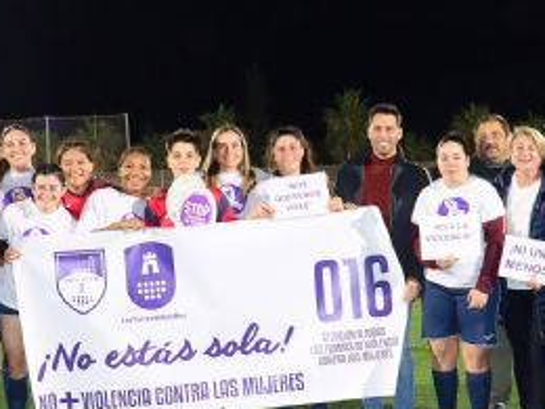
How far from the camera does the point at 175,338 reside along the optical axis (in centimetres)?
630

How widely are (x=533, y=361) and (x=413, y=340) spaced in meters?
4.63

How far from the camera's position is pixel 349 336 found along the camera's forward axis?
21.0ft

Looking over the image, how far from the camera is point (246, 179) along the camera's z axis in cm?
672

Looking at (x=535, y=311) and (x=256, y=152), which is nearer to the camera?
(x=535, y=311)

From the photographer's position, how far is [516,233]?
6340 millimetres

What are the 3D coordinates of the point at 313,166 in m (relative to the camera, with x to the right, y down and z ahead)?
(0.26, -0.24, 6.87)

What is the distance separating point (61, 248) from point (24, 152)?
0.89 meters

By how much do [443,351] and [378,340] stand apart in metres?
0.39

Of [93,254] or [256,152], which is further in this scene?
[256,152]

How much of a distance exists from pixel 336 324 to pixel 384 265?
453mm

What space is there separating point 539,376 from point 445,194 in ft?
3.93

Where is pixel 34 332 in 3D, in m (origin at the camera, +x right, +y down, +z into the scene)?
(-1.40, 0.75, 6.27)

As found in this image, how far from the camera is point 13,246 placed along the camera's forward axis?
6378 millimetres

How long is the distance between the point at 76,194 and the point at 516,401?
3498mm

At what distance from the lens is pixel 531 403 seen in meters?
6.31

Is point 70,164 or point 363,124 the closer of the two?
point 70,164

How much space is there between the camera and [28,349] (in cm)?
623

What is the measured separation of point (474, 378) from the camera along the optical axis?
633 centimetres

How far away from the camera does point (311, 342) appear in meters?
6.39

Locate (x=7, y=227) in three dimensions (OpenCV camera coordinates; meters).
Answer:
(-1.63, 0.14, 6.55)
